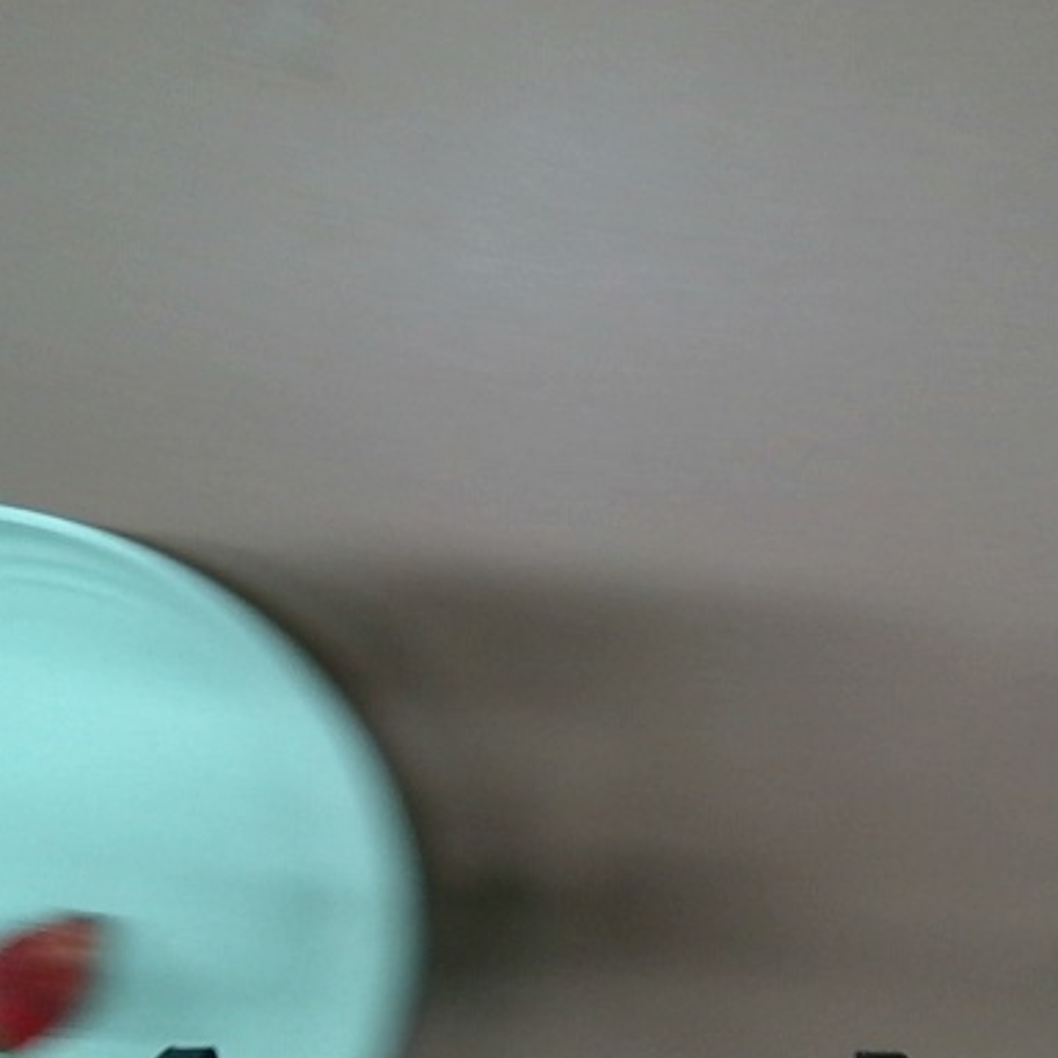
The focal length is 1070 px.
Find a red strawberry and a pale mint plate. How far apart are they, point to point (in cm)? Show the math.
Red strawberry: pixel (26, 987), depth ≈ 25.6 cm
Pale mint plate: pixel (1, 720), depth ≈ 26.3 cm
Gap in the image plane ≈ 6.5 cm
Depth gap = 26.3 − 25.6 = 0.7 cm
Total distance = √(gap in the image plane² + depth gap²) = √(6.5² + 0.7²) = 6.5 cm
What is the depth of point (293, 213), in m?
0.245
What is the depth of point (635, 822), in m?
0.281
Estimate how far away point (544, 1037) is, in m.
0.293
